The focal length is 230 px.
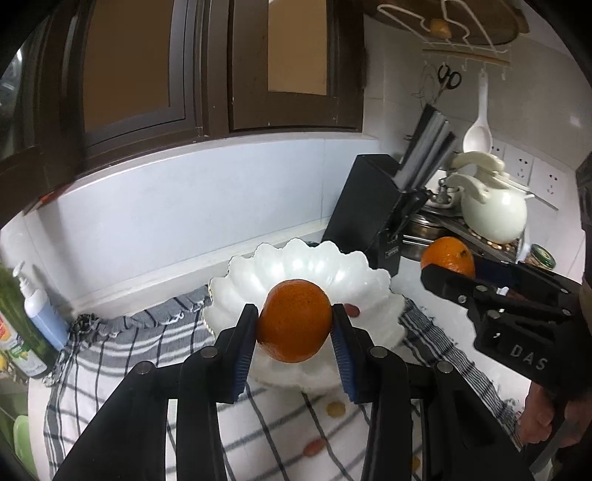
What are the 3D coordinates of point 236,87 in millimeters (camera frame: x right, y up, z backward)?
(-105, 303, -329)

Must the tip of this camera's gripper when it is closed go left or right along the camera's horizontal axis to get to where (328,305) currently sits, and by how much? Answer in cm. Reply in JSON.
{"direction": "right", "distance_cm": 1.8}

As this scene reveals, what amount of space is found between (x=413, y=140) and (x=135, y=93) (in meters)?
0.51

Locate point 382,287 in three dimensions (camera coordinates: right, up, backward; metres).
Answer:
(0.142, -0.057, -0.340)

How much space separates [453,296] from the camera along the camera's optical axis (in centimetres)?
10.9

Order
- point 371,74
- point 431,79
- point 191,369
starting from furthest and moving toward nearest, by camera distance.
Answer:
point 371,74 → point 431,79 → point 191,369

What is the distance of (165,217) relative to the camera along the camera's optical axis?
32.9 cm

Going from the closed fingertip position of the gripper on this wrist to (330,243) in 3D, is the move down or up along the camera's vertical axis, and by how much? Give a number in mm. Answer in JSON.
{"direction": "up", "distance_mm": 50}

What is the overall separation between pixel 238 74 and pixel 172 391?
1.508 ft

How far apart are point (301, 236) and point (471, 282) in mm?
403

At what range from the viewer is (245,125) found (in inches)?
15.05

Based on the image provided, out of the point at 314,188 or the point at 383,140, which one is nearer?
the point at 314,188

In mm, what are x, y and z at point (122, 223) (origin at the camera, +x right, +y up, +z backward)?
(-273, 45, -286)

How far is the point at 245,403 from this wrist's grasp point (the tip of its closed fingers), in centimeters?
19.8

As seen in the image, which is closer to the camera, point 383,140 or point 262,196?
point 262,196

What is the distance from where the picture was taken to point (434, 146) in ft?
0.82

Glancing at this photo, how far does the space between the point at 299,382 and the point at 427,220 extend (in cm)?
40.5

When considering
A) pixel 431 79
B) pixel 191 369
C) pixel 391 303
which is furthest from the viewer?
pixel 431 79

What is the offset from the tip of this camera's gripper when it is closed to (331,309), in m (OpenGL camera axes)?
(0.020, 0.005, 0.016)

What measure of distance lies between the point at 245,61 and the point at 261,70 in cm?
3.9

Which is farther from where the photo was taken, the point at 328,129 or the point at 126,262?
the point at 328,129

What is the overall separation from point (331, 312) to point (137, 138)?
47.5 centimetres

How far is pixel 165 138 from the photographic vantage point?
0.36 metres

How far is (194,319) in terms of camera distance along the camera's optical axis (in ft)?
1.13

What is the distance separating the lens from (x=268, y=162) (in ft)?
1.26

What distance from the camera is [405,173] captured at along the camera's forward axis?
0.28 meters

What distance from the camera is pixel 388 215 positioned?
327 mm
